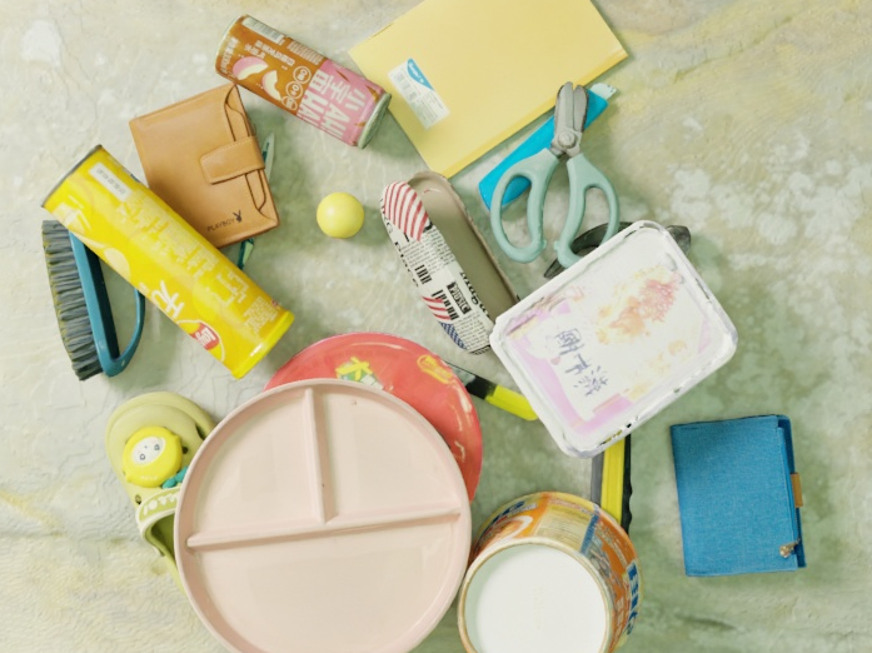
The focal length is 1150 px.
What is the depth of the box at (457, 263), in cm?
96.5
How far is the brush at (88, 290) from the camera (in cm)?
96.3
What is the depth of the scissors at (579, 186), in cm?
99.0
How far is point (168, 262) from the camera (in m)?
0.90
